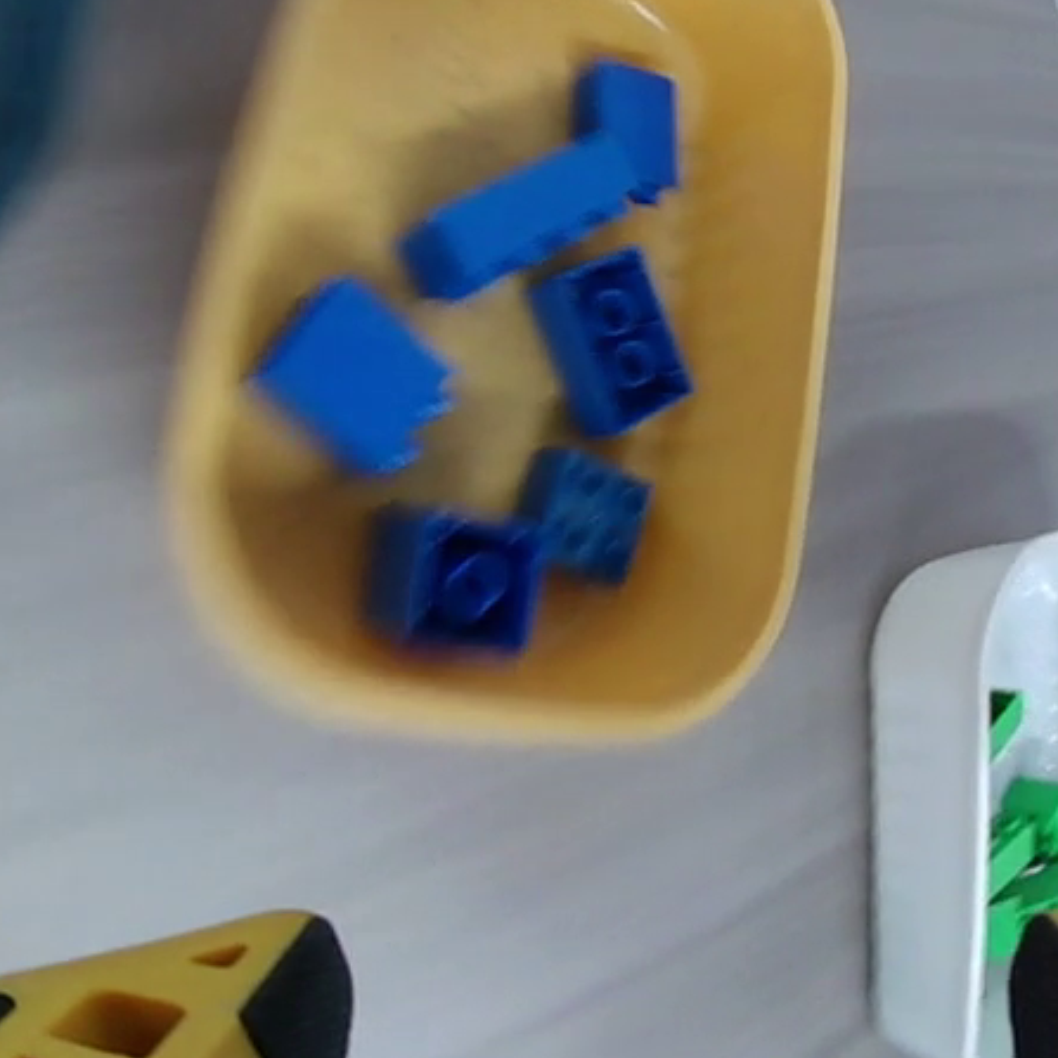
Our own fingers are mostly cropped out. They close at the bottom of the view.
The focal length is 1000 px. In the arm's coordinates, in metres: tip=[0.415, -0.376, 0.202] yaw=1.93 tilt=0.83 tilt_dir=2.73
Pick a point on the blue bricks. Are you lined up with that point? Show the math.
Blue bricks: pixel (358, 377)
Going straight down, the gripper lands at: (210, 742)
Gap right in the picture ≈ 0.026 m
Gap up in the picture ≈ 0.091 m
Picture right, in the arm's axes = (cos(yaw), sin(yaw)) = (cos(1.93), sin(1.93)) = (-0.352, 0.936)
Picture up, in the arm's axes = (-sin(yaw), cos(yaw)) = (-0.936, -0.352)
Move = gap right × picture right + gap up × picture up = 0.026 × (-0.352, 0.936) + 0.091 × (-0.936, -0.352) = (-0.094, -0.008) m
Target = tip + move = (0.415, -0.376) + (-0.094, -0.008) = (0.321, -0.384) m
Distance to move = √((-0.094)² + (-0.008)²) = 0.094 m
Lined up (within 0.02 m)? 0.094 ≥ 0.02, so no
